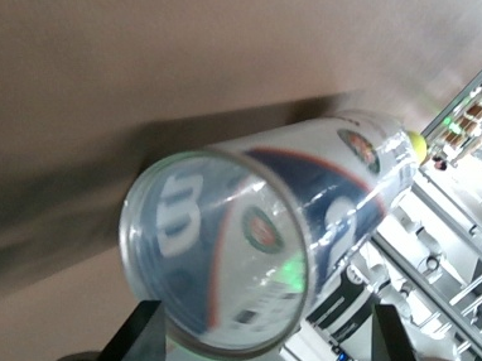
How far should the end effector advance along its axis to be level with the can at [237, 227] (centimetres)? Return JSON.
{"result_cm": 2.5}

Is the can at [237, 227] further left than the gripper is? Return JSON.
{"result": true}

